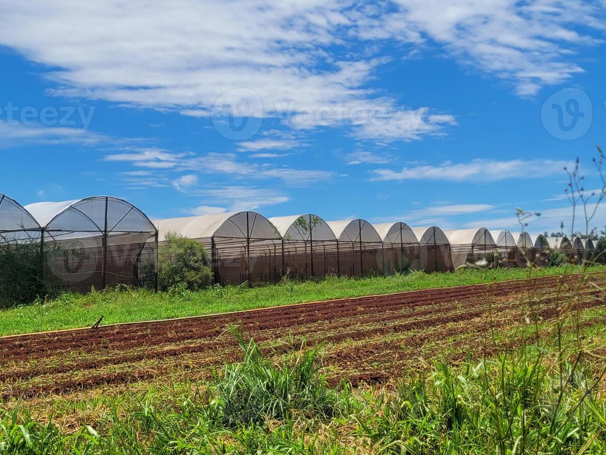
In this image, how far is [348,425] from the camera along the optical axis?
382cm

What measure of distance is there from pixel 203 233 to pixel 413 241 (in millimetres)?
14048

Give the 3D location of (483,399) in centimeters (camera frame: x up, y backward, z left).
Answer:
(-85, -314, -89)

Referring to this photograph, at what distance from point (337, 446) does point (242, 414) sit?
1032 millimetres

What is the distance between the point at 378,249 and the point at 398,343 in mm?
22503

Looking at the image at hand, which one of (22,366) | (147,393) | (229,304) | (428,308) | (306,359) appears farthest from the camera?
(229,304)

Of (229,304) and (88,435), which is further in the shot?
(229,304)

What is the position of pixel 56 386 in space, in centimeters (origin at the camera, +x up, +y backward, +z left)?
(-168, -723, 258)

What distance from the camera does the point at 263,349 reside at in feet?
26.6

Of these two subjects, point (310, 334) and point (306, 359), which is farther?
point (310, 334)

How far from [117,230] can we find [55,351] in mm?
12284

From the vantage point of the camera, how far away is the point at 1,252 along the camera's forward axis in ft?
62.1

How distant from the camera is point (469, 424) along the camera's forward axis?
2.98 meters

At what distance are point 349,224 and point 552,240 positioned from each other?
54.1 feet

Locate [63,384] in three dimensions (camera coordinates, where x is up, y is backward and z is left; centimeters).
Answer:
(-168, -729, 253)

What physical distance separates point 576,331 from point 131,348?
27.7 ft

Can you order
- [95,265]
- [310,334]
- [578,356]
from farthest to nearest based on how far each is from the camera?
[95,265], [310,334], [578,356]

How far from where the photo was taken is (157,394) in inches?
205

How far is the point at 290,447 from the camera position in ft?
10.2

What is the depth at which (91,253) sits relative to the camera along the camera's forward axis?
2101 cm

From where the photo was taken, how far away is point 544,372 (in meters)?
2.89

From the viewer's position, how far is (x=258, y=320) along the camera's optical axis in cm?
1295

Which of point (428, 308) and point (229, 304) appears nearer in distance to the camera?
point (428, 308)
